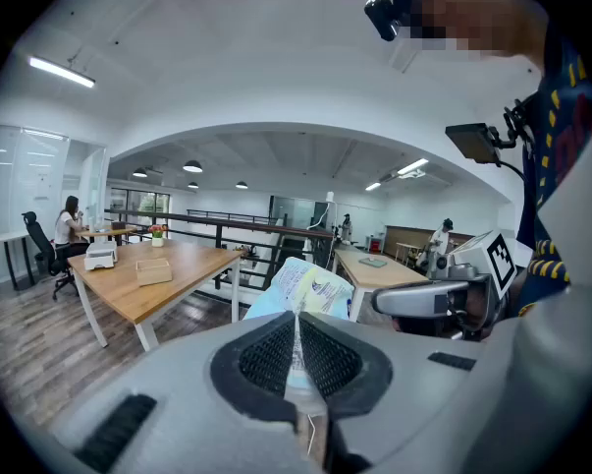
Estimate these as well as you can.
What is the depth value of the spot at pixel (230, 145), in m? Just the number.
4.508
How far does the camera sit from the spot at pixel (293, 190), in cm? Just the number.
691.4
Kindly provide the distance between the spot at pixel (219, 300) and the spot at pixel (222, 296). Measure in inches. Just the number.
2.8
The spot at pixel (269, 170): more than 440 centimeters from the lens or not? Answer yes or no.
Yes
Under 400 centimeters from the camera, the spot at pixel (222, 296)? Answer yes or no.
Yes
